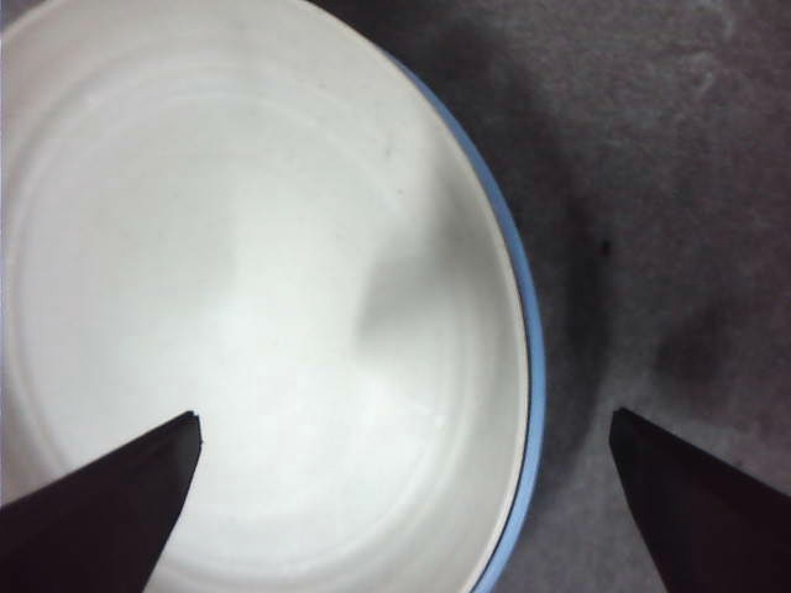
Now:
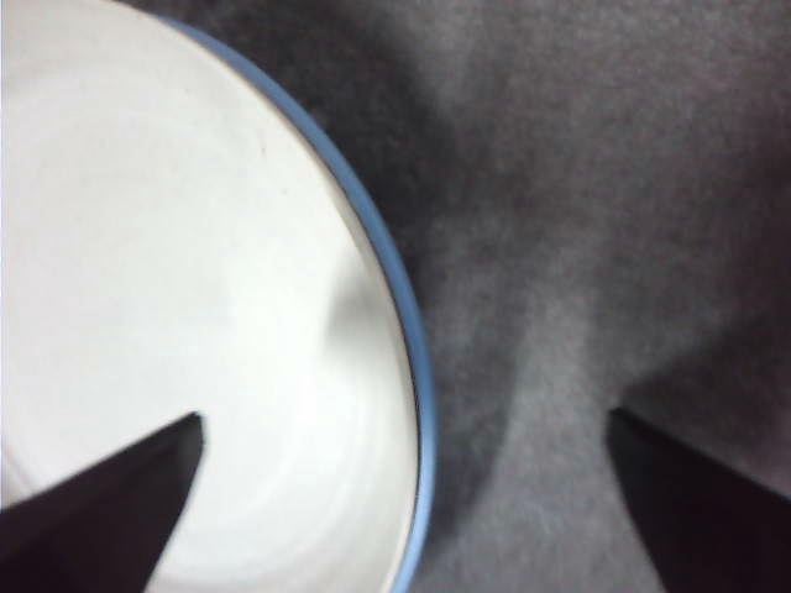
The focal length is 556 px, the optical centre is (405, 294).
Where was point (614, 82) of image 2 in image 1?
out of view
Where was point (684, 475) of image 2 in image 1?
on the gripper
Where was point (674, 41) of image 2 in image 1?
out of view
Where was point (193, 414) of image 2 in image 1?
on the gripper
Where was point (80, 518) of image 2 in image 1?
on the gripper
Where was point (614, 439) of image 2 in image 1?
on the gripper
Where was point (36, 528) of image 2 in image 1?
on the gripper
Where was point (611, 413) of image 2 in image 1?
on the gripper
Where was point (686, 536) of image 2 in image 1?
on the gripper
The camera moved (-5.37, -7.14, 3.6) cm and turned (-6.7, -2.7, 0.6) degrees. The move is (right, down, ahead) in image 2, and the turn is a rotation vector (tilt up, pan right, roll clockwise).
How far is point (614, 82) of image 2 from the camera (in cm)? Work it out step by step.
Same point in image 1: out of view, so can't triangulate
Estimated depth ≈ 11.3 cm
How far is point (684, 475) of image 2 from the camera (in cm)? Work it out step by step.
Same point in image 1: it moves with the camera, so can't triangulate
Estimated depth ≈ 9.3 cm
